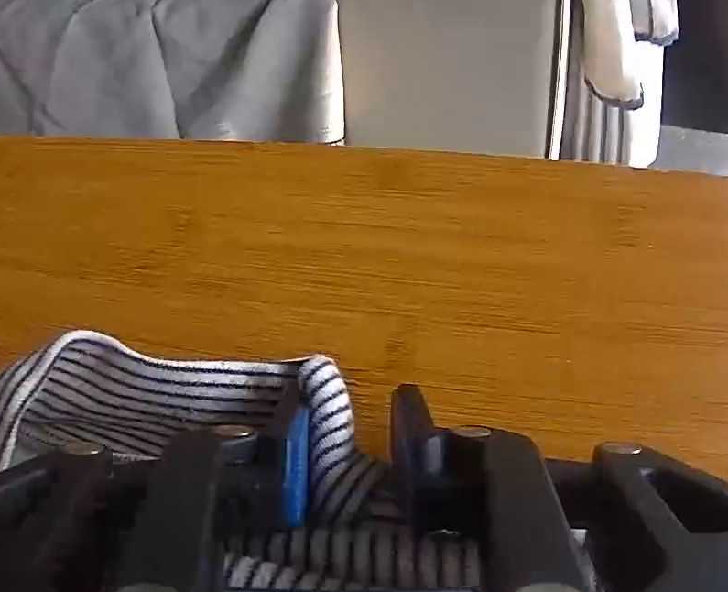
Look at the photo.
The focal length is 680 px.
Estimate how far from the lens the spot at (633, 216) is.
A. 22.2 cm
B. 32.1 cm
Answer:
A
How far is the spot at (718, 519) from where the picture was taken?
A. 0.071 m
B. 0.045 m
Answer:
A
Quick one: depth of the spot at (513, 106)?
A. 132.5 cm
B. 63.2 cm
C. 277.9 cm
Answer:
B
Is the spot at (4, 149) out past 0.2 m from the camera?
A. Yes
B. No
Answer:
A
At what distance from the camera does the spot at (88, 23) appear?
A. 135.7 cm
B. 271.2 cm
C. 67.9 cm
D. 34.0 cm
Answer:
C
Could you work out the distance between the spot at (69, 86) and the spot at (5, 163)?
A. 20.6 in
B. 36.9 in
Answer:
A
